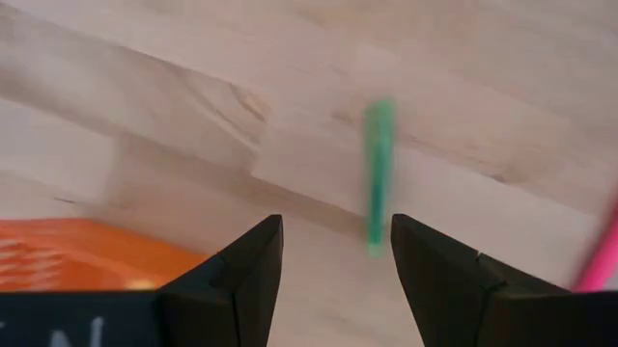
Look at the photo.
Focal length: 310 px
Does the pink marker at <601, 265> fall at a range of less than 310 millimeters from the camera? yes
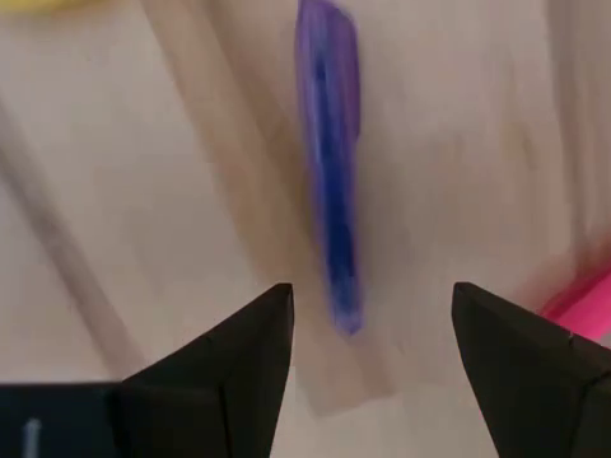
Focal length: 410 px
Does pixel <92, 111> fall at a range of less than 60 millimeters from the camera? no
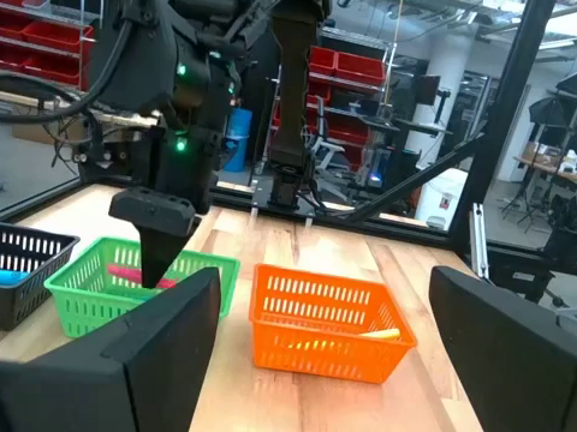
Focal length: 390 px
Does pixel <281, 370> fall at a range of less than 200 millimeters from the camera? no
